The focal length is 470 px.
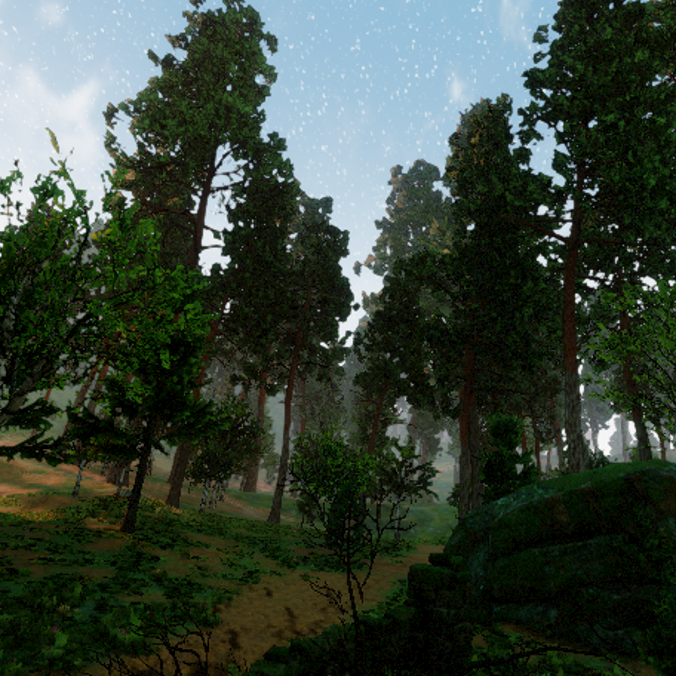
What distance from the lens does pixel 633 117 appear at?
106ft

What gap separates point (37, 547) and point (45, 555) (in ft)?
1.35

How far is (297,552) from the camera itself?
74.0ft

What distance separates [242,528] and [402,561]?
995cm

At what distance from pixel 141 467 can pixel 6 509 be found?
15.7m

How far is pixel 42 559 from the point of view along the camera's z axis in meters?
15.1

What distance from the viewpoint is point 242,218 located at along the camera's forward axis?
44697 millimetres

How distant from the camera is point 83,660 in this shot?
8626mm

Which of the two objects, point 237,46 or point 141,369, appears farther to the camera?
point 237,46

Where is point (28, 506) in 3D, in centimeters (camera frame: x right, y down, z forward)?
(-1947, 1063, 3041)

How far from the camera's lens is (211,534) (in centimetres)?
2267

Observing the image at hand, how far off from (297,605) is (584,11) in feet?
144

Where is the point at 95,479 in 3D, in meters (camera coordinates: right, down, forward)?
(-22.02, 12.91, 43.73)

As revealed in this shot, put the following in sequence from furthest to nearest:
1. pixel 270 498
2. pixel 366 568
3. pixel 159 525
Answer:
pixel 270 498 > pixel 159 525 > pixel 366 568

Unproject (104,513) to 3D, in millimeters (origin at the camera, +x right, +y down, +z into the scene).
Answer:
(-13041, 9847, 26869)

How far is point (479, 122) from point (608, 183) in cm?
1536

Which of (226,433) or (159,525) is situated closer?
(159,525)

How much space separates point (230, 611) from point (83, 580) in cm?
443

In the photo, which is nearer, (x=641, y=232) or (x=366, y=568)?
(x=366, y=568)

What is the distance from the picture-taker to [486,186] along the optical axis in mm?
39484

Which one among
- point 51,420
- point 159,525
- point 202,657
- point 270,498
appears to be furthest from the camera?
point 51,420

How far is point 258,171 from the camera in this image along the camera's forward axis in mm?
44905

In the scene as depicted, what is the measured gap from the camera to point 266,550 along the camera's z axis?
69.7ft
